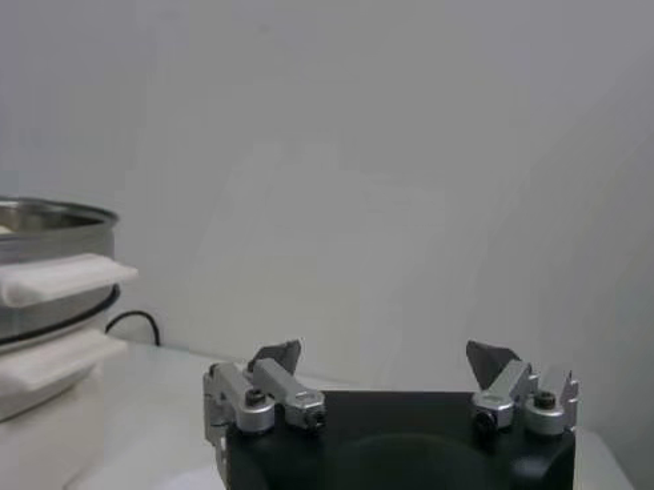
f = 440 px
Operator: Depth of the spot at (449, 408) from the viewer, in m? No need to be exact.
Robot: ~0.15 meters
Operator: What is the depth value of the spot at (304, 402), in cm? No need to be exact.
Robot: ~15 centimeters
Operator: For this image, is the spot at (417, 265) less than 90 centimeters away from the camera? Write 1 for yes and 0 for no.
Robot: 1
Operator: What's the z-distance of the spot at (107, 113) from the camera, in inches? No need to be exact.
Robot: ~26 inches
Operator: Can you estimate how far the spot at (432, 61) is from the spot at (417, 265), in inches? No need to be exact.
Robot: ~10 inches
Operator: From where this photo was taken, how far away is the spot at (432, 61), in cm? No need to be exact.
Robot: ~52 centimeters
